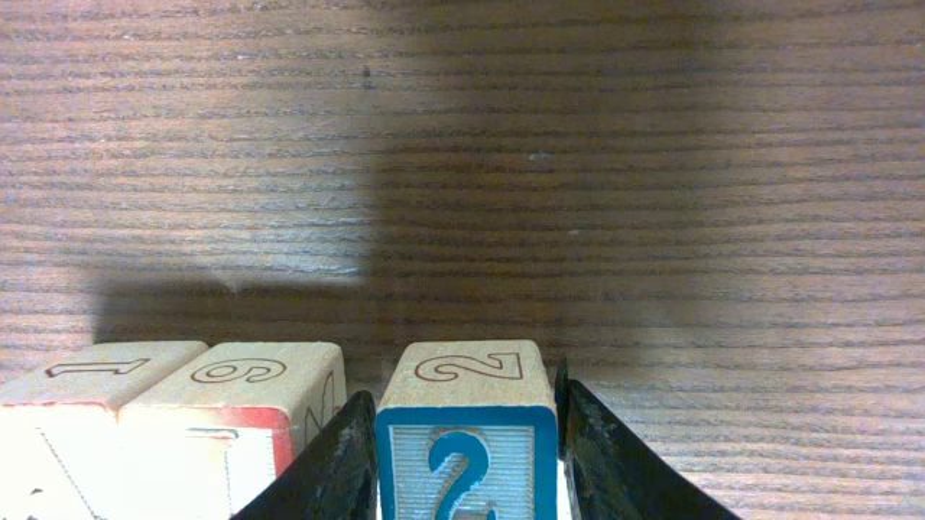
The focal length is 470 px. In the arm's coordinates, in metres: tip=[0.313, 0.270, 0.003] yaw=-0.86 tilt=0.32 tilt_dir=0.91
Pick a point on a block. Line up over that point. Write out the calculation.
Block: at (467, 439)
Where the gripper would land: (457, 429)
Gap right in the picture ≈ 0.004 m
Gap up in the picture ≈ 0.007 m (measured in the arm's xy plane; from this camera angle, the point appears below the landing spot)
Picture right, in the arm's axes = (cos(yaw), sin(yaw)) = (cos(-0.86), sin(-0.86)) = (0.652, -0.758)
Picture up, in the arm's axes = (-sin(yaw), cos(yaw)) = (0.758, 0.652)
Move = gap right × picture right + gap up × picture up = 0.004 × (0.652, -0.758) + 0.007 × (0.758, 0.652) = (0.008, 0.002) m
Goal = tip + move = (0.313, 0.270) + (0.008, 0.002) = (0.321, 0.272) m
Length of the move = √(0.008² + 0.002²) = 0.008 m
Already lined up (within 0.02 m)? 0.008 < 0.02, so yes
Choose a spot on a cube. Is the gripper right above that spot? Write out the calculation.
Cube: at (223, 423)
Where the gripper would land: (457, 429)
Gap right in the picture ≈ -0.038 m
Gap up in the picture ≈ 0.009 m
Picture right, in the arm's axes = (cos(yaw), sin(yaw)) = (cos(-0.86), sin(-0.86)) = (0.652, -0.758)
Picture up, in the arm's axes = (-sin(yaw), cos(yaw)) = (0.758, 0.652)
Move = gap right × picture right + gap up × picture up = -0.038 × (0.652, -0.758) + 0.009 × (0.758, 0.652) = (-0.018, 0.035) m
Goal = tip + move = (0.313, 0.270) + (-0.018, 0.035) = (0.295, 0.305) m
Length of the move = √((-0.018)² + 0.035²) = 0.039 m
Lined up (within 0.02 m)? 0.039 ≥ 0.02, so no
